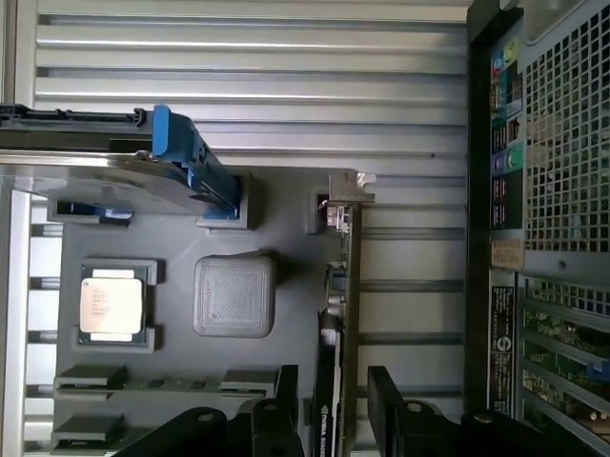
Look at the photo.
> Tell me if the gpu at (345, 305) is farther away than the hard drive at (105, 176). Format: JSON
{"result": true}
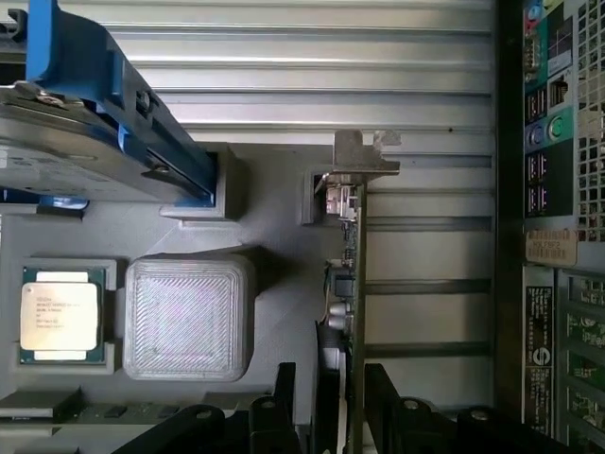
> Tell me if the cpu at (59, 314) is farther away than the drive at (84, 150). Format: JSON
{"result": true}
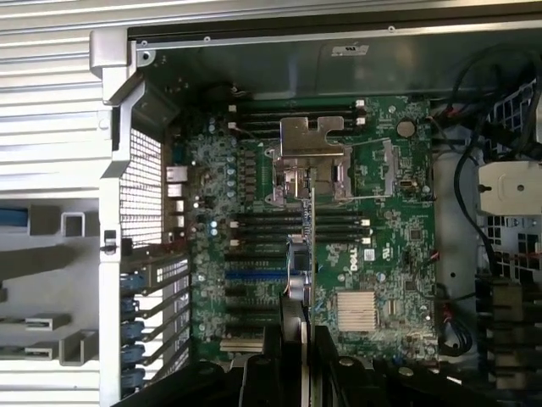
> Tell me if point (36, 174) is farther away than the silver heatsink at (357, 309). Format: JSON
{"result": true}
